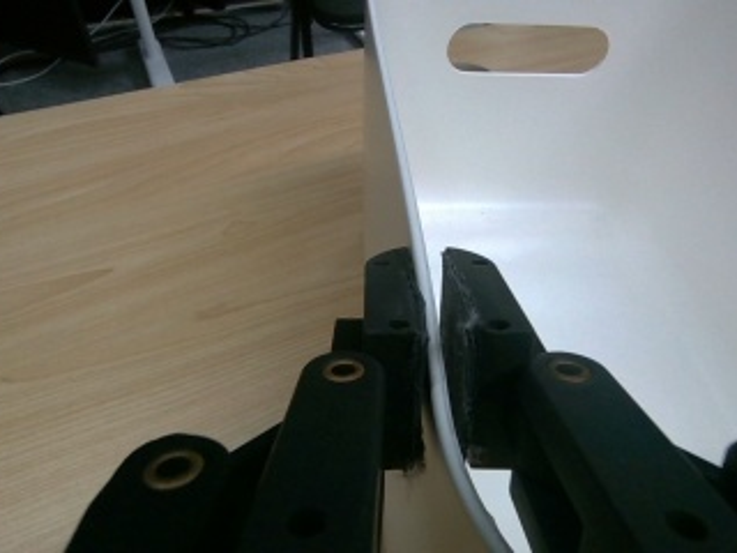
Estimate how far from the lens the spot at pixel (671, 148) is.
Around 10.5 inches
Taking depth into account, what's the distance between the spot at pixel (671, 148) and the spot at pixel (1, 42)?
Around 76.2 inches
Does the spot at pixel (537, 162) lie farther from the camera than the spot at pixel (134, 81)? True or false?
False
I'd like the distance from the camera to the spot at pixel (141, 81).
Around 63.7 inches
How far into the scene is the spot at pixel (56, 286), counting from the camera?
Around 10.7 inches
